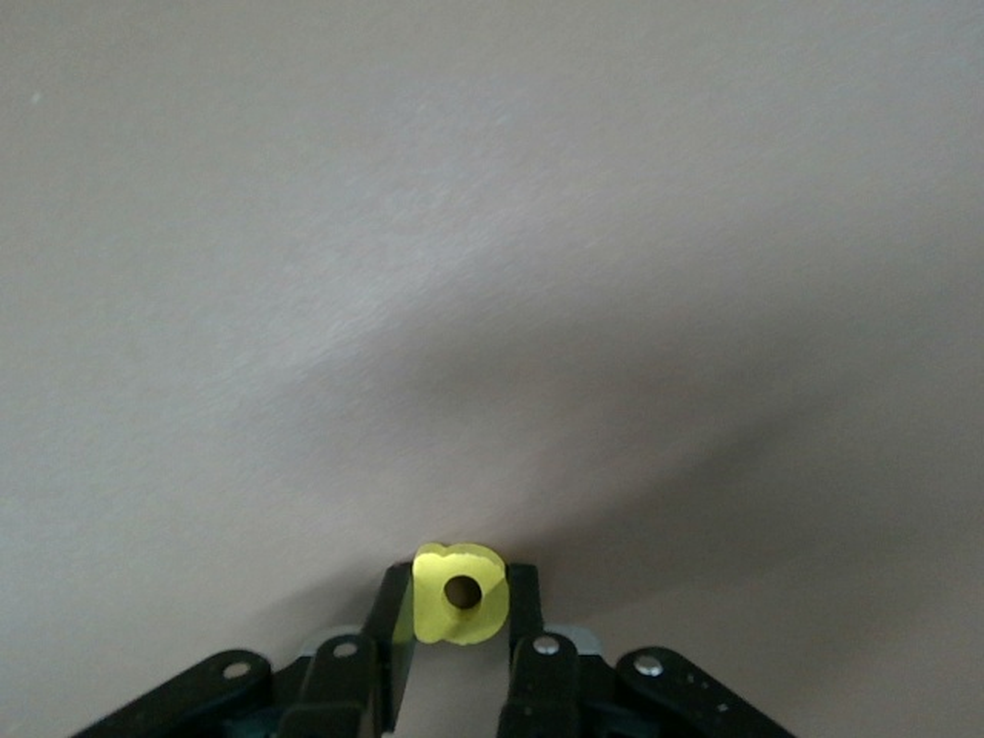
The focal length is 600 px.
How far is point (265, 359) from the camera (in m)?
0.155
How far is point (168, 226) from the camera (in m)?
0.153
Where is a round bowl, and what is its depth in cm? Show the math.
Pixel: (457, 594)
Edge pixels: (461, 543), (461, 644)
Span in the image = 644 − 543 = 101 px
Physical span ≈ 2.6 cm
Distance from the camera = focal length × physical span / span in the image = 600 × 2.6 / 101 = 15.4 cm
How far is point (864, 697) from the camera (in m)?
0.158
